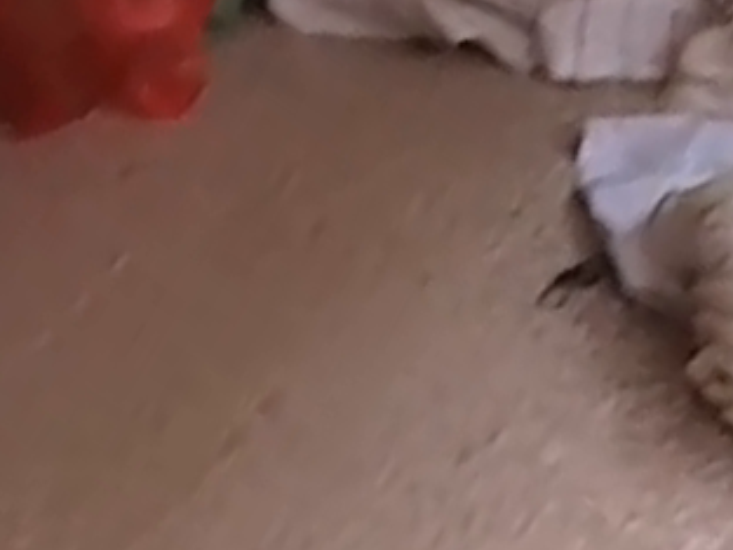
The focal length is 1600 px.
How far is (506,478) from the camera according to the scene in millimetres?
1268

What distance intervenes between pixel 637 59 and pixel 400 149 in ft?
1.125

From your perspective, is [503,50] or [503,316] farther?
[503,50]

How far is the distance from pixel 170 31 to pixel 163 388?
487mm

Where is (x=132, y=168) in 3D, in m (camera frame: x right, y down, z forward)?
(-0.239, -0.110, 1.648)

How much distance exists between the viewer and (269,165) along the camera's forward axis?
1661 millimetres

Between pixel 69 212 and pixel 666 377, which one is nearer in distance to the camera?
pixel 666 377

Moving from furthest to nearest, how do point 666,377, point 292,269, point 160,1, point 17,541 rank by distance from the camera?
point 160,1
point 292,269
point 666,377
point 17,541

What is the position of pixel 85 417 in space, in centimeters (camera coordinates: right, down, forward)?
(-23.5, 11.9, 135.8)

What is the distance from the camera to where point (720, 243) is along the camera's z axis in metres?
1.287

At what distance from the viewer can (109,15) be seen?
65.43 inches

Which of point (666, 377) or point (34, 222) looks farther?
point (34, 222)

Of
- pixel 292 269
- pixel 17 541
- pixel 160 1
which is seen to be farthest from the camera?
pixel 160 1

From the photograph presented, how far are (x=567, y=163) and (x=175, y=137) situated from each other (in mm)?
413

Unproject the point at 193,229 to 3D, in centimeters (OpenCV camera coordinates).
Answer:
(-16.8, -4.5, 156.7)

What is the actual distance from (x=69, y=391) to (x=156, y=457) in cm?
12.3

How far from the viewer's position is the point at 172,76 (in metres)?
1.724

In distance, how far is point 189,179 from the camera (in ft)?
5.347

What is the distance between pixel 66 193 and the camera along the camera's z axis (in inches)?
63.28

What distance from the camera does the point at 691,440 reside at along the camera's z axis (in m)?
1.302

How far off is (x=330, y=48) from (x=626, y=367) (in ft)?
2.013

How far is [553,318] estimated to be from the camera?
1.456m

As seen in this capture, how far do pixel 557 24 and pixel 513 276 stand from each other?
15.69 inches
